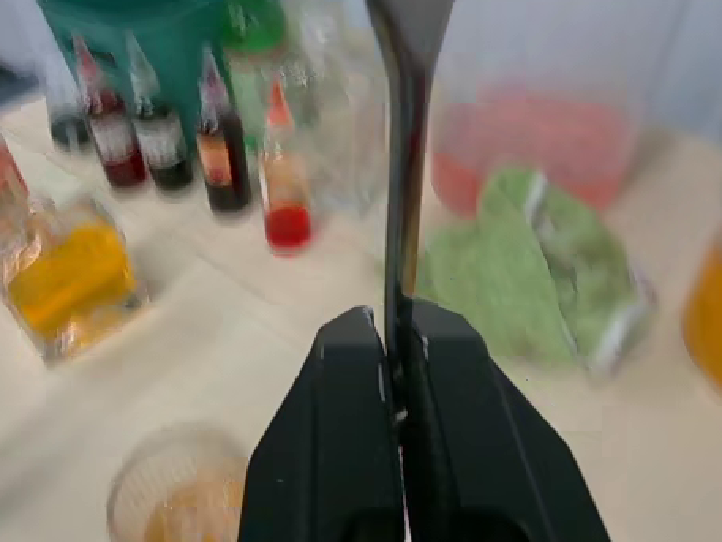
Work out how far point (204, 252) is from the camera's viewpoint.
Seen from the camera, point (204, 252) lies at a depth of 51.8 cm.
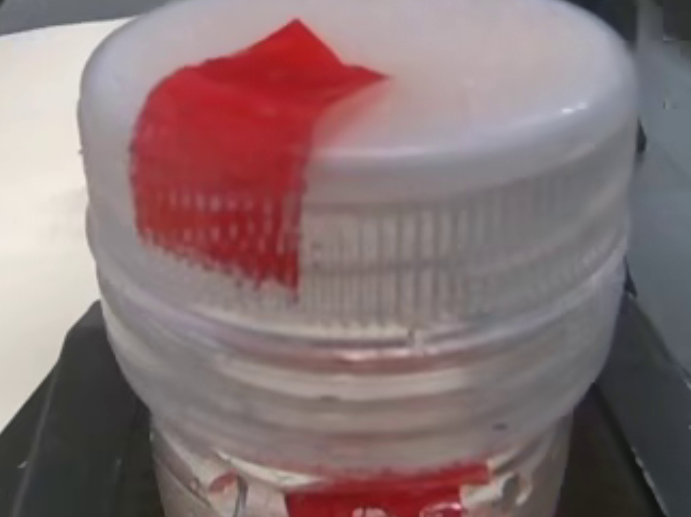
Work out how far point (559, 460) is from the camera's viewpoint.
Seen from the camera, point (559, 460) lies at a depth of 6.5 cm.
